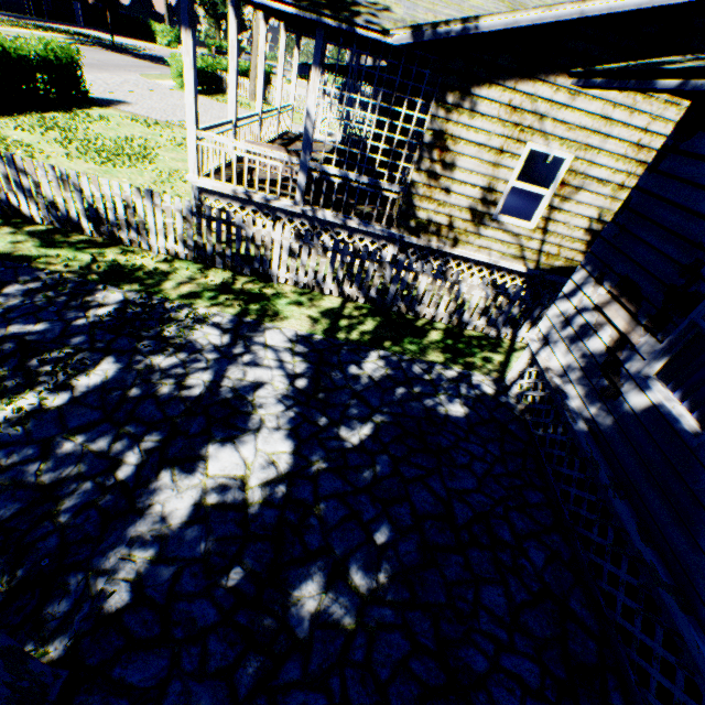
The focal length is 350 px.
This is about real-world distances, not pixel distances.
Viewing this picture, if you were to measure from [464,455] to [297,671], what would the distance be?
3.24 m

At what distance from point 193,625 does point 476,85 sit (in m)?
9.18

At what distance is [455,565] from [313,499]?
1730 mm

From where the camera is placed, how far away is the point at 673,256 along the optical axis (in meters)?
3.90

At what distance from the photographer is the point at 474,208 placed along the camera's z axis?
8164mm

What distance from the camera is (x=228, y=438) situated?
4.45 meters

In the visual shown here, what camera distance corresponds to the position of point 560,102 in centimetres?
686

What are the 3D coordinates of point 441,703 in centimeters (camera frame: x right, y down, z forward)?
(75, 297, 299)

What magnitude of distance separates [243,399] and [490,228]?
693 centimetres

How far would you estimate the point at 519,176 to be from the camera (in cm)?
2277

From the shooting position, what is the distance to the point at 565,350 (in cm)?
528

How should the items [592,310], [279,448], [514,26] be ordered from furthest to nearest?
1. [514,26]
2. [592,310]
3. [279,448]

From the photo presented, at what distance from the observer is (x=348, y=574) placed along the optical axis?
11.7ft

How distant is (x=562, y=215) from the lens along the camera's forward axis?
26.6ft

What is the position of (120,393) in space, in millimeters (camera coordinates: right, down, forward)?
(-3022, 538, 4594)

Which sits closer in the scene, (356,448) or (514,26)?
(356,448)

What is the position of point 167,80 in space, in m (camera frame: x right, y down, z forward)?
(-13.38, -19.69, 25.56)

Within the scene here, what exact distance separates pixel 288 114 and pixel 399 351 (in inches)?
546

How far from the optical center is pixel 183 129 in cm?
1609

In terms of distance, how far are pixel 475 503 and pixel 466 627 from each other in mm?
1398

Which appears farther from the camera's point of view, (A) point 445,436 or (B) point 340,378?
(B) point 340,378

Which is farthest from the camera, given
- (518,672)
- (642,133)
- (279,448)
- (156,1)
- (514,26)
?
(156,1)

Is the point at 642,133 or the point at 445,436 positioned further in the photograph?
the point at 642,133
